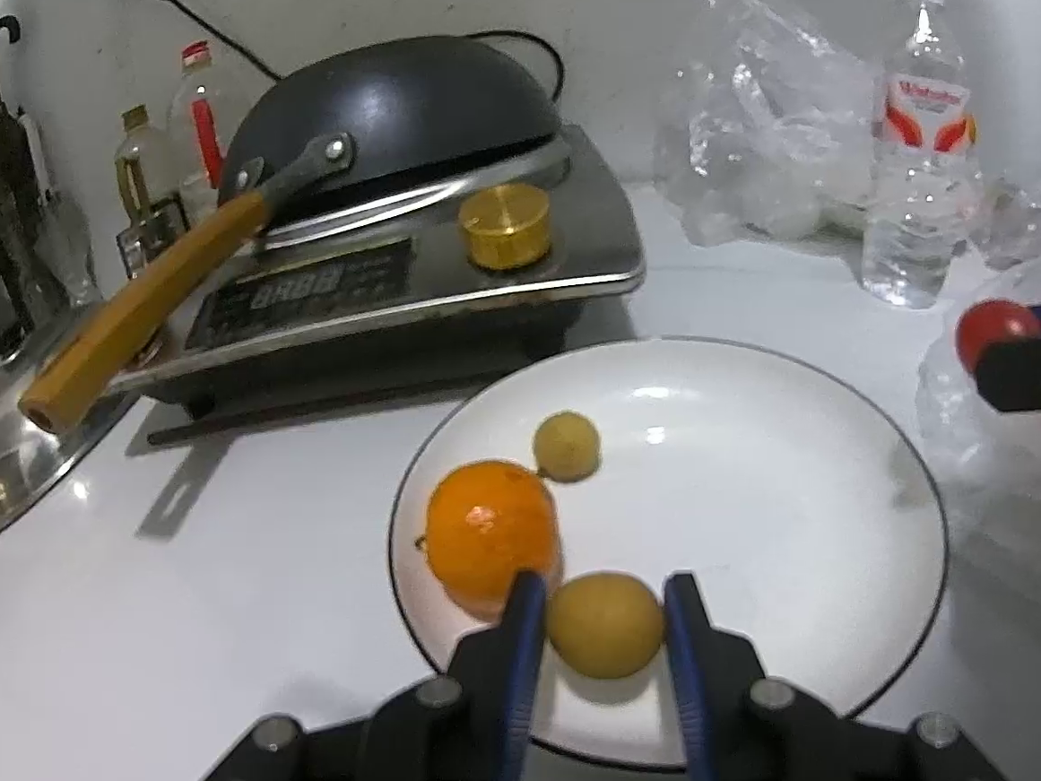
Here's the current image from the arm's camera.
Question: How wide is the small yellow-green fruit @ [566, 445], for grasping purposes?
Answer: Looks like 2.6 cm.

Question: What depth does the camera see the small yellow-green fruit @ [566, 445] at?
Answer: Maybe 19.9 cm.

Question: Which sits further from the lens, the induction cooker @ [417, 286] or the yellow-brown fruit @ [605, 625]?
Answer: The more distant is the induction cooker.

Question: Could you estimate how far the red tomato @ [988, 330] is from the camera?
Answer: Looks like 11.5 cm.

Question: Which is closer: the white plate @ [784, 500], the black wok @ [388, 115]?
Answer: The closer one is the white plate.

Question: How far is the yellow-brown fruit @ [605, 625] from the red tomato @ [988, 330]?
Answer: Just about 12.1 cm.

